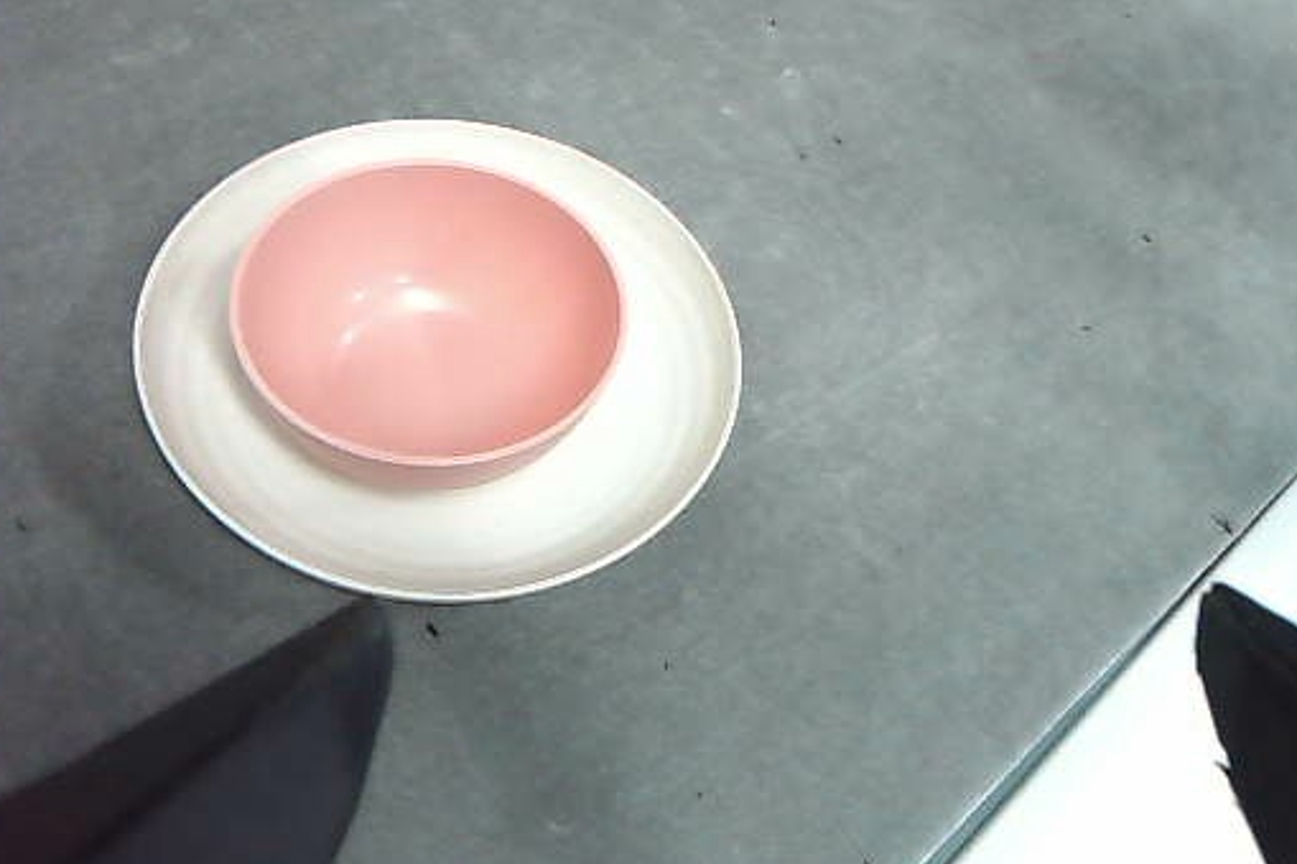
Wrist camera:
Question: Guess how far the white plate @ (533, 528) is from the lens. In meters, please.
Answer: 0.396 m, roughly.

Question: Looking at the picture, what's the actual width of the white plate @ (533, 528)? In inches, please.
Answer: 8.1 in or so.

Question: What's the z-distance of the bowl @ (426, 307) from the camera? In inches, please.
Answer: Estimated at 17.0 in.

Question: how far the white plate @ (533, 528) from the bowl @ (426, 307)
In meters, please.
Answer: It's about 0.097 m.

